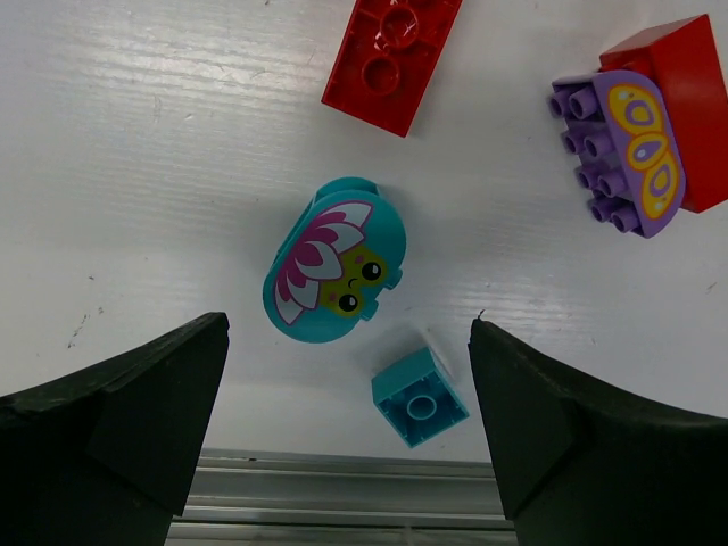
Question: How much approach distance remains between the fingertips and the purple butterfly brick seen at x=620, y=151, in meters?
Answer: 0.048 m in the pointing direction.

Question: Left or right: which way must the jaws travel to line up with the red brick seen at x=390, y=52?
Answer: Should be right.

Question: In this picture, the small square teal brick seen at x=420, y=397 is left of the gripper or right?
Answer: Right.

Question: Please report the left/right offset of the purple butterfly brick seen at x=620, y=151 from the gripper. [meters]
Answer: 0.094 m right, approximately.

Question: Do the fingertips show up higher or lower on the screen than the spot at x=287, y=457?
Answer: The fingertips are higher in the frame.

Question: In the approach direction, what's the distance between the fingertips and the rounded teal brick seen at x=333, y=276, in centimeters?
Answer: Around 2.1 cm to go.

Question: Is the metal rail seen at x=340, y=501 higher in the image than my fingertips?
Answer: No.

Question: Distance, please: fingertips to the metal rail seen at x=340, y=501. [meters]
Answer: About 0.159 m straight-line.

